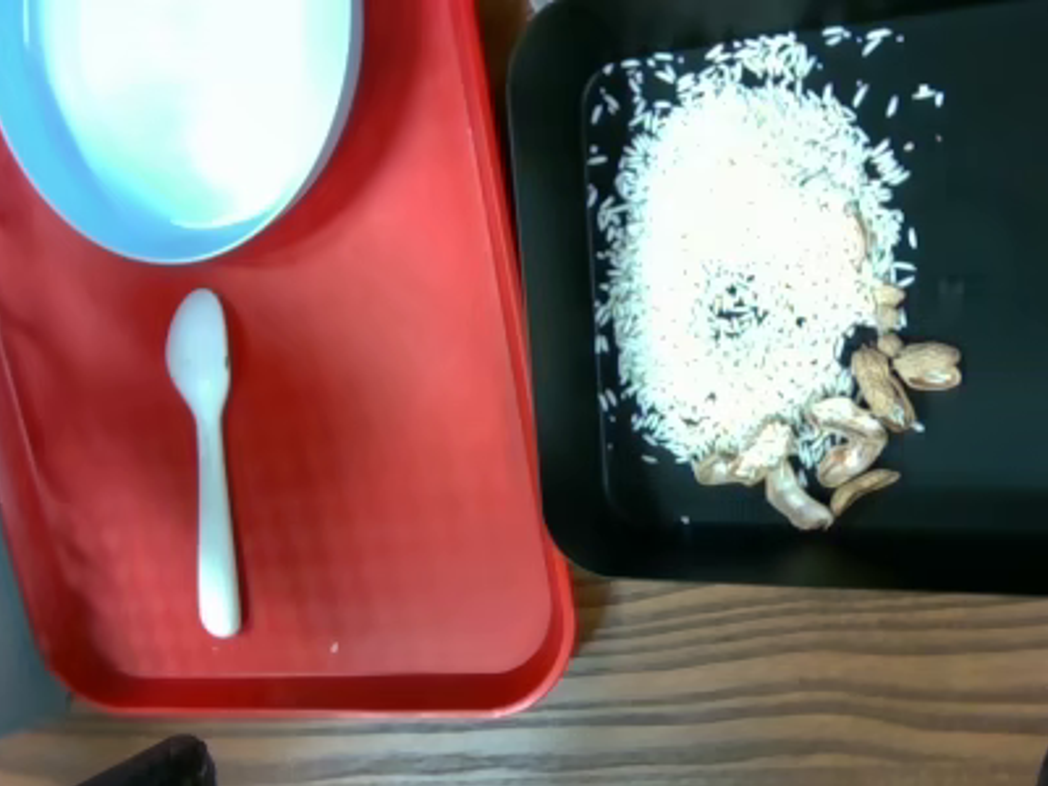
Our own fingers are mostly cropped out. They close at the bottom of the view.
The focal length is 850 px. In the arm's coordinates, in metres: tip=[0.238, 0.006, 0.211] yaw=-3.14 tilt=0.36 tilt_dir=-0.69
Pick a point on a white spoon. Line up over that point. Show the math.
White spoon: pixel (197, 344)
Going straight down, the gripper lands at: (799, 452)
Error right in the image ≈ -0.257 m
Error up in the image ≈ 0.032 m
Image right, in the arm's axes = (cos(yaw), sin(yaw)) = (cos(-3.14), sin(-3.14)) = (-1.000, -0.002)
Image up, in the arm's axes = (-sin(yaw), cos(yaw)) = (0.002, -1.000)
Move = error right * image right + error up * image up = -0.257 * (-1.000, -0.002) + 0.032 * (0.002, -1.000) = (0.257, -0.031) m
New position = tip + move = (0.238, 0.006) + (0.257, -0.031) = (0.495, -0.025) m
Distance to move = sqrt(0.257^2 + (-0.031)^2) = 0.259 m
Lined up before moving (within 0.02 m)? 0.259 >= 0.02, so no
